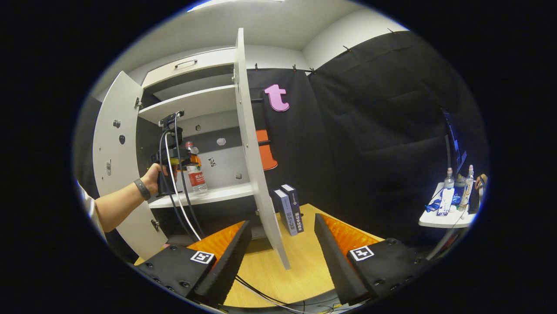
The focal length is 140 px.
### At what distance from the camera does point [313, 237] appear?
approximately 59.1 cm

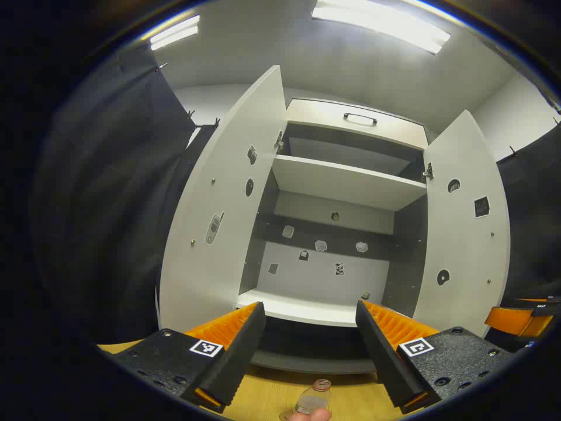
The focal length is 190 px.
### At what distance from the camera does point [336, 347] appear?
approximately 48.7 cm

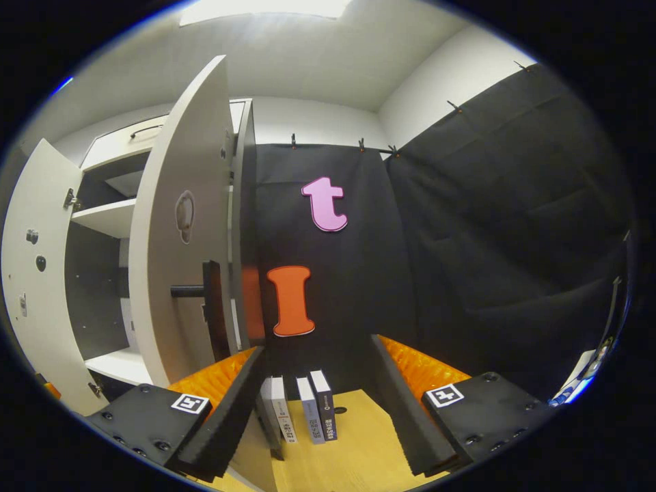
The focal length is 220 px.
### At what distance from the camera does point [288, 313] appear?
approximately 73.6 cm

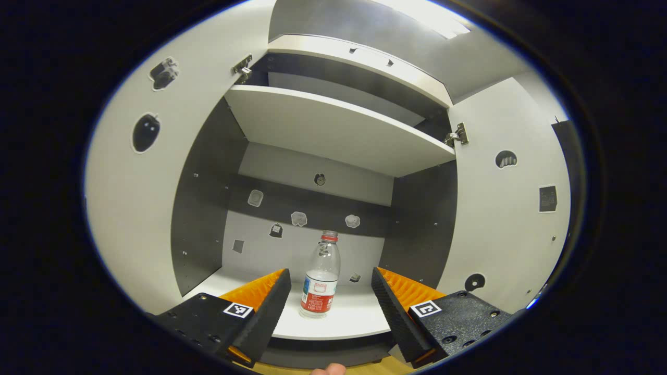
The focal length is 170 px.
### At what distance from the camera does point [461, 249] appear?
approximately 22.0 cm

